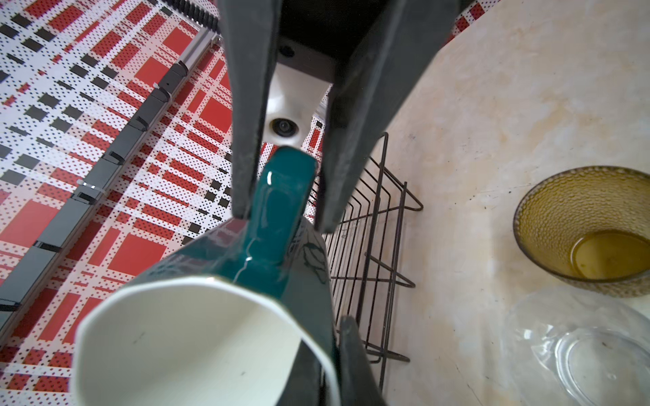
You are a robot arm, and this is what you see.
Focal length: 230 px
far object pixel (63,297) vs pixel (89,121) - Pixel (89,121)
depth of pixel (190,57) - 55.6 cm
depth at pixel (343,309) - 40.7 cm
distance pixel (541,195) to pixel (343,309) - 32.8 cm
pixel (68,343) camera range - 38.0 cm
camera-to-pixel (596,260) distance - 18.5 cm
pixel (541,195) distance from viewpoint - 17.5 cm
